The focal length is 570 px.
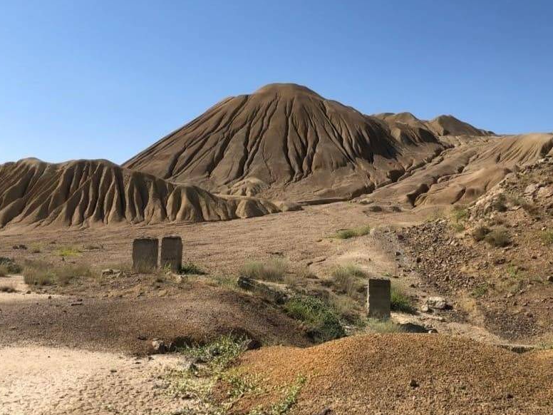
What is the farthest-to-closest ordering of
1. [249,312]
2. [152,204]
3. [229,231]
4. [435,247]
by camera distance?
[152,204], [229,231], [435,247], [249,312]

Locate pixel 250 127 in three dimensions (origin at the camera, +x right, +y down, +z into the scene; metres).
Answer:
(-3.42, -10.56, 75.41)

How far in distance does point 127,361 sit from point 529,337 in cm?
898

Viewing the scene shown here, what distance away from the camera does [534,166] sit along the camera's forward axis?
871 inches

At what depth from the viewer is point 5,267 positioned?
1541cm

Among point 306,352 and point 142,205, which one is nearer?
point 306,352

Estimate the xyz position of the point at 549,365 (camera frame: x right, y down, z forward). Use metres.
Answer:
(2.58, 1.49, 5.32)

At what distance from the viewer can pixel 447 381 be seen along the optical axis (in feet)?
16.1

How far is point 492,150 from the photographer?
66110 millimetres

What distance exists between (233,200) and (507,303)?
32.4 meters

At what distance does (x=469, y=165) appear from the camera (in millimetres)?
63049

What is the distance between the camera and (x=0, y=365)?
670 centimetres

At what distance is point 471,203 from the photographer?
23.8 metres

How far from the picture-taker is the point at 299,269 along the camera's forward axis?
18.4 m

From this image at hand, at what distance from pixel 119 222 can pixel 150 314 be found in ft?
102

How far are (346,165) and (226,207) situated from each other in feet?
85.0

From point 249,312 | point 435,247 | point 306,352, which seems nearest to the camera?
point 306,352

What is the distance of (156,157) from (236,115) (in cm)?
1389

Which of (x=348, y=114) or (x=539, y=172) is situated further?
(x=348, y=114)

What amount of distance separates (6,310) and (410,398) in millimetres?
7667

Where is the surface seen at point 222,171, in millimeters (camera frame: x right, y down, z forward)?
(-6166, -4125, 65655)

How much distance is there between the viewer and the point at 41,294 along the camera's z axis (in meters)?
11.8
